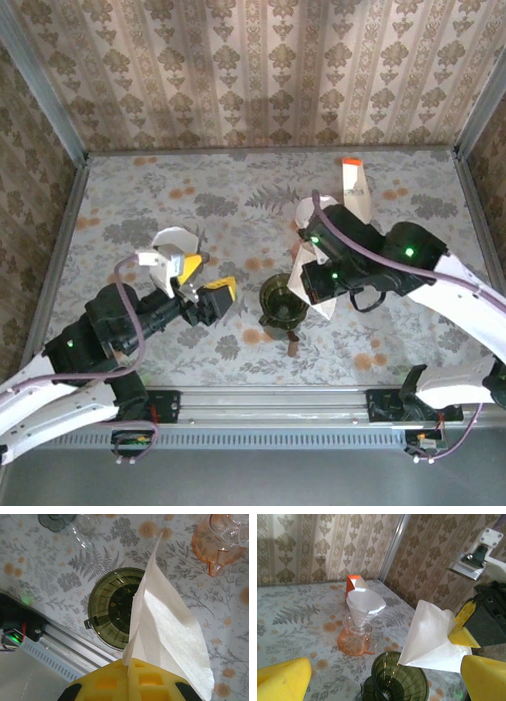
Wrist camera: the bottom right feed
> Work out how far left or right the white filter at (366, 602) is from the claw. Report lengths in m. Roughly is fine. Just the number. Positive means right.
-0.05
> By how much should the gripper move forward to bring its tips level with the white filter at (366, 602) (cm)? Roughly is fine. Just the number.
31
